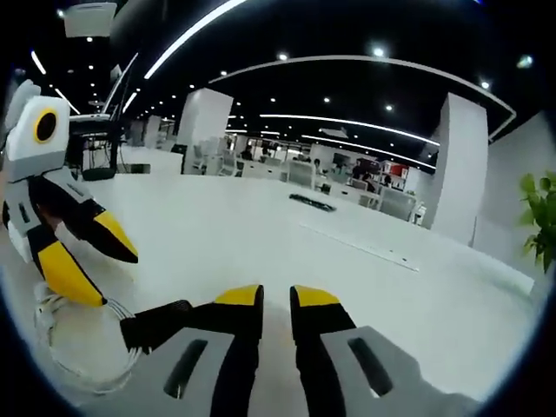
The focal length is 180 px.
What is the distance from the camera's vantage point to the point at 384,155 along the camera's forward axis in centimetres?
464.9

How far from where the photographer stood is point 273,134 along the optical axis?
5.157 meters

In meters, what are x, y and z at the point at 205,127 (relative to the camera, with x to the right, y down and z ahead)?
(-1.871, -2.126, 4.276)

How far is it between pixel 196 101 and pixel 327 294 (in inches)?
210.35

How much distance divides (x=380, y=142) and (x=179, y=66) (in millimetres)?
5828

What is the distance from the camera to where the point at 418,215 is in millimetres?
1655

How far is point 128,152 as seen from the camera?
144.9 cm

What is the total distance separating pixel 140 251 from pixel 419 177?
5.921 metres

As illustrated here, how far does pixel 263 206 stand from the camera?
0.411 metres

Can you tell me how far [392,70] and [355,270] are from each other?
3.385 m

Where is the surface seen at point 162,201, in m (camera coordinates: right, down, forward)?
(-0.209, -0.012, 0.290)

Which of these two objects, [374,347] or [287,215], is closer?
[374,347]

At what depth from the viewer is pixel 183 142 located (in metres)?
4.264

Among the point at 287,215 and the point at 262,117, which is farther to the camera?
the point at 262,117

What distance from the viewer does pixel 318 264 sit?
204mm

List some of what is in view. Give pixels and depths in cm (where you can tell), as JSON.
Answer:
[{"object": "earphones", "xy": [74, 343]}, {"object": "keyboard", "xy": [311, 202]}, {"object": "strap", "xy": [156, 323], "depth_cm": 7.6}]

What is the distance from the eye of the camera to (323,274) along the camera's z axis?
184 mm

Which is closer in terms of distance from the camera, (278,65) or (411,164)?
(278,65)
